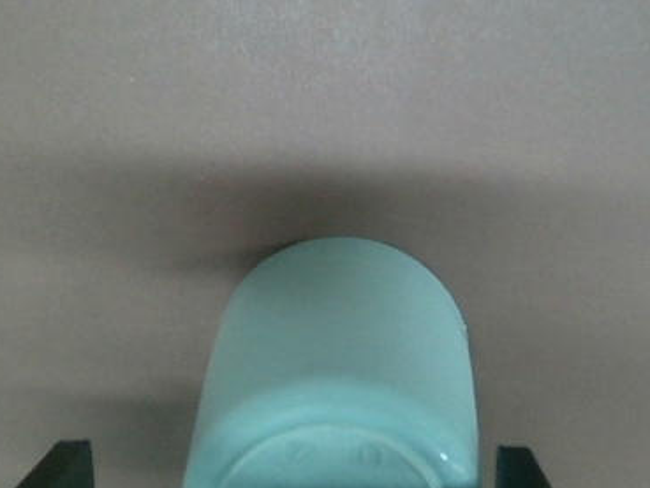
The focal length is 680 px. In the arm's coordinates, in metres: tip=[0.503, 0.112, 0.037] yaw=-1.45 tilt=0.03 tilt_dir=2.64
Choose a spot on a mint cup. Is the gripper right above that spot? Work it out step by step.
Mint cup: at (333, 451)
Going straight down, the gripper lands at: (301, 462)
Offset right in the image ≈ 0.010 m
Offset up in the image ≈ 0.024 m
Image right, in the arm's axes = (cos(yaw), sin(yaw)) = (cos(-1.45), sin(-1.45)) = (0.121, -0.993)
Image up, in the arm's axes = (-sin(yaw), cos(yaw)) = (0.993, 0.121)
Move = offset right × image right + offset up × image up = 0.010 × (0.121, -0.993) + 0.024 × (0.993, 0.121) = (0.025, -0.007) m
Target = tip + move = (0.503, 0.112) + (0.025, -0.007) = (0.528, 0.105) m
Length of the move = √(0.025² + (-0.007)²) = 0.026 m
Lined up (within 0.02 m)? 0.026 ≥ 0.02, so no
